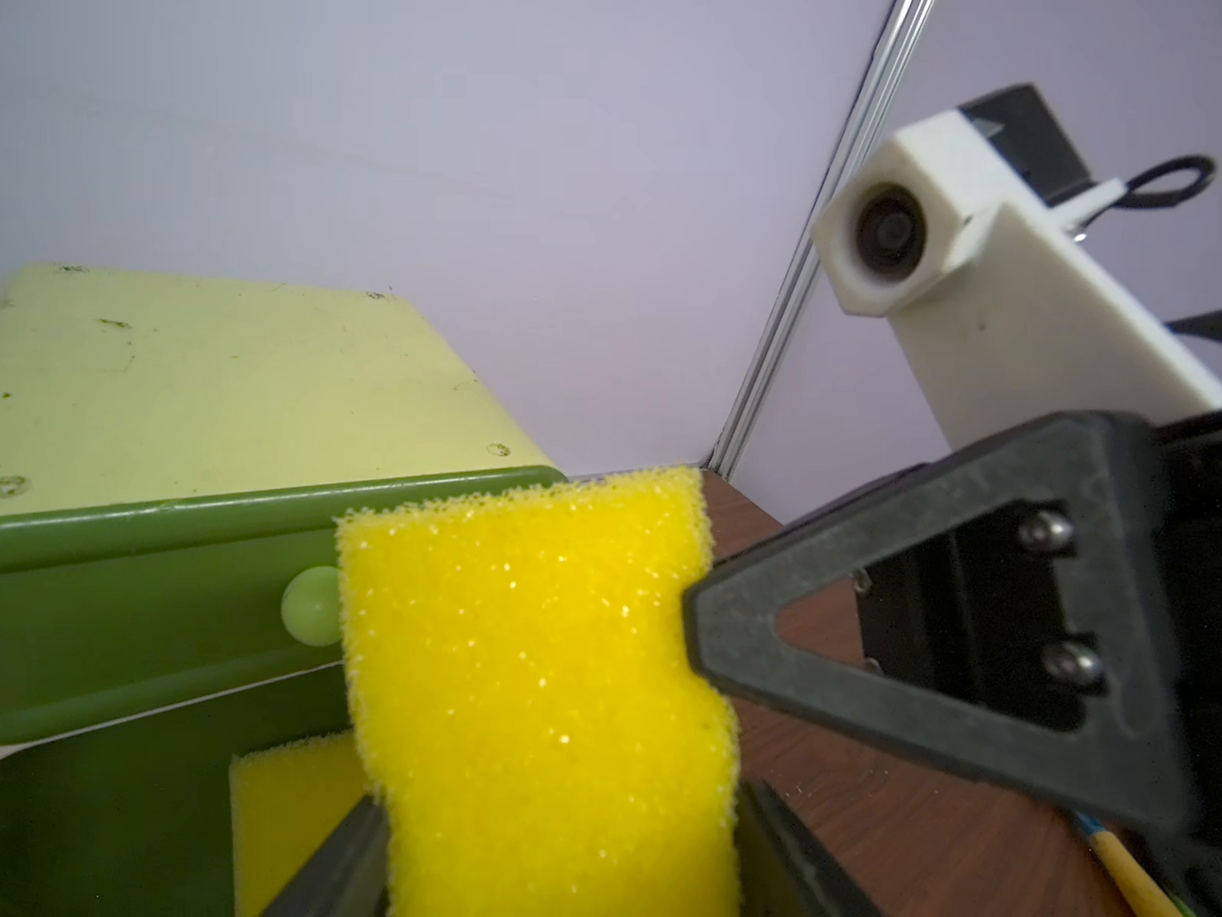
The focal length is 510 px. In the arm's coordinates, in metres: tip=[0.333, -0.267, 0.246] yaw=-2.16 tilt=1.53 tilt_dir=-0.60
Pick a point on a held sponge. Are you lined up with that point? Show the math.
Held sponge: pixel (544, 675)
Going straight down, the gripper lands at: (563, 784)
Gap right in the image ≈ -0.009 m
Gap up in the image ≈ -0.004 m
Image right, in the arm's axes = (cos(yaw), sin(yaw)) = (cos(-2.16), sin(-2.16)) = (-0.556, -0.831)
Image up, in the arm's axes = (-sin(yaw), cos(yaw)) = (0.831, -0.556)
Move = gap right * image right + gap up * image up = -0.009 * (-0.556, -0.831) + (-0.004) * (0.831, -0.556) = (0.002, 0.010) m
Goal = tip + move = (0.333, -0.267) + (0.002, 0.010) = (0.335, -0.257) m
Distance to move = sqrt(0.002^2 + 0.010^2) = 0.010 m
Lined up (within 0.02 m)? 0.010 < 0.02, so yes
